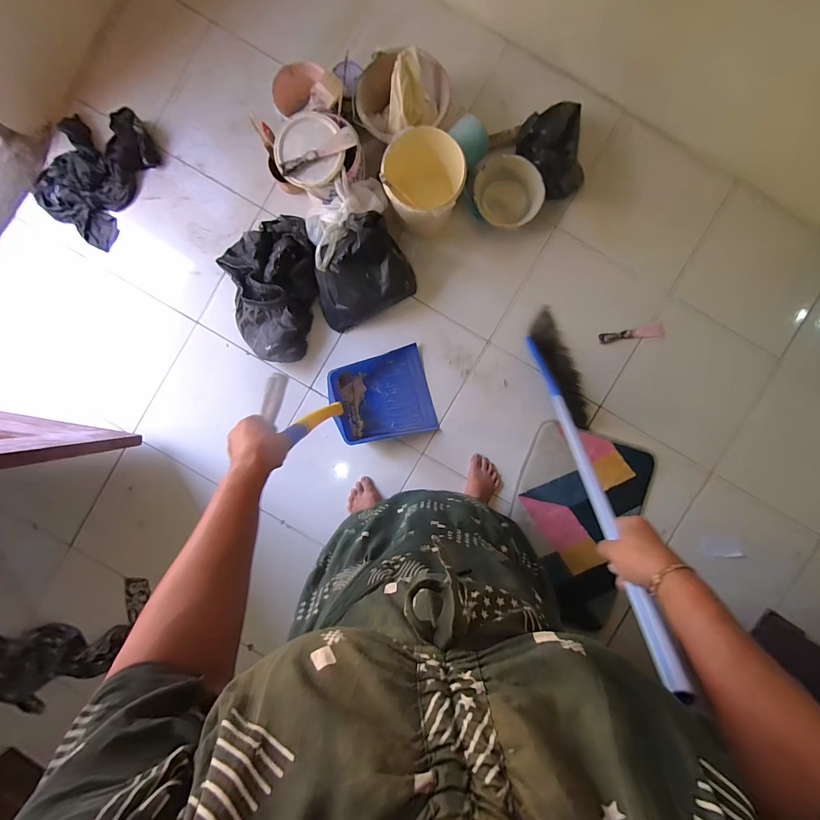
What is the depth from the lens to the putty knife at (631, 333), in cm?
111.6
